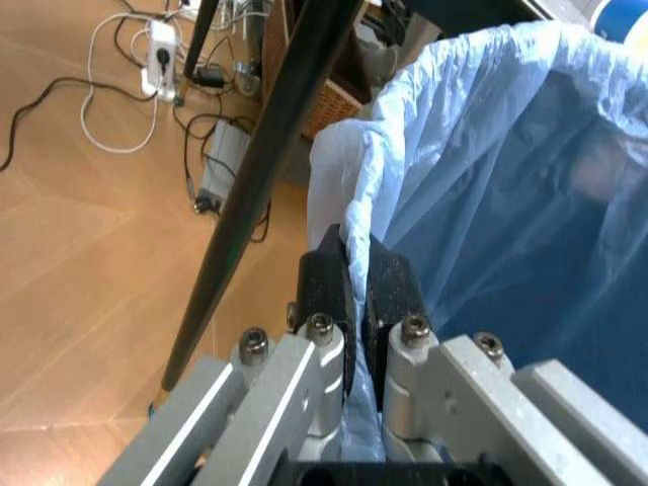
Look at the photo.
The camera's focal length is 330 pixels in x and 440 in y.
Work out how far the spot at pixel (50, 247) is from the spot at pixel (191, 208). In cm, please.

32.9 centimetres

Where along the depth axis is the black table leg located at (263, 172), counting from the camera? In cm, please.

38.0 centimetres

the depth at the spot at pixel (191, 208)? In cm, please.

94.3 centimetres

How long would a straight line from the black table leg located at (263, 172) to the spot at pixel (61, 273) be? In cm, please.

61.0 centimetres

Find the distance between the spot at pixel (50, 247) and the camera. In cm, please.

72.0 centimetres

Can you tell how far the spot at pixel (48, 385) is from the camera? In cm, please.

61.6 centimetres

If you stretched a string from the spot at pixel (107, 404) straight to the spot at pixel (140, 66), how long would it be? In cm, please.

83.1 centimetres

